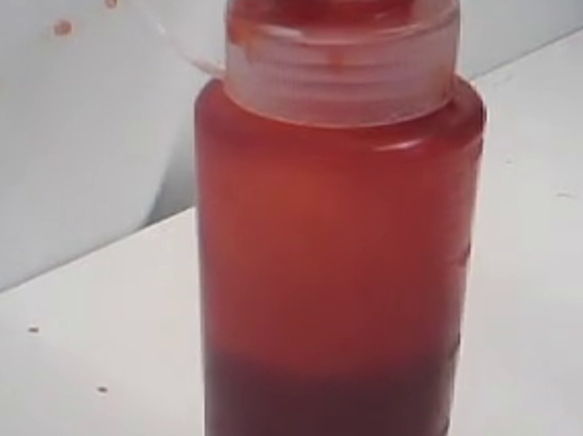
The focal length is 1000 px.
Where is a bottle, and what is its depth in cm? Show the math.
Location: (340, 132)
Endpoints: (199, 223), (471, 223)
Span in the image = 471 - 199 = 272 px
Actual span ≈ 6.4 cm
Depth = focal length · actual span / span in the image = 1000 · 6.4 / 272 = 23.5 cm
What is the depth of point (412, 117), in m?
0.219
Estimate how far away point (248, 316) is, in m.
0.240
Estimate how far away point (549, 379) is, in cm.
38.4
